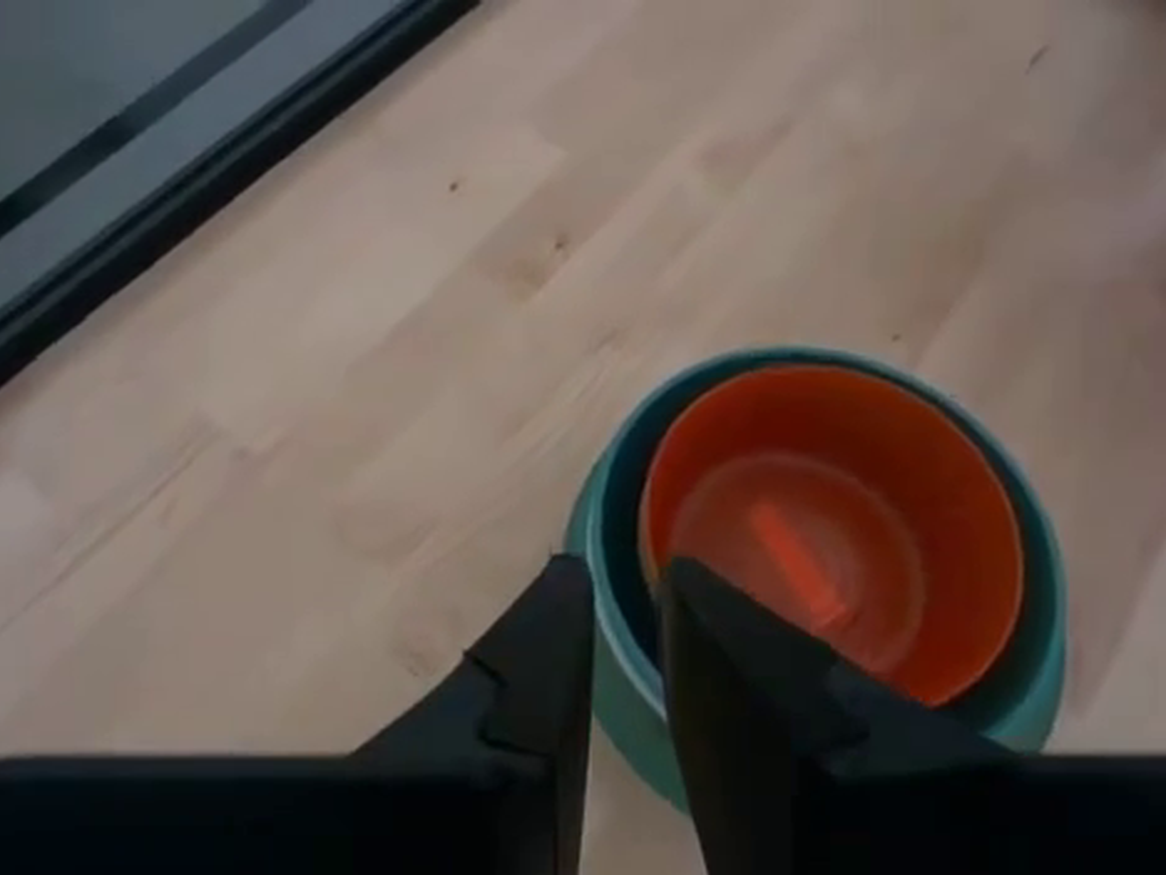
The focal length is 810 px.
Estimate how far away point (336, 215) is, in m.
0.435
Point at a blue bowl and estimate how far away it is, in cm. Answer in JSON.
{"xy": [1008, 707], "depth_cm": 23.6}
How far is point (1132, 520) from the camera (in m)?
0.358
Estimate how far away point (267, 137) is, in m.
0.437
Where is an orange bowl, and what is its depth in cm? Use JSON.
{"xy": [826, 493], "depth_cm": 29.6}
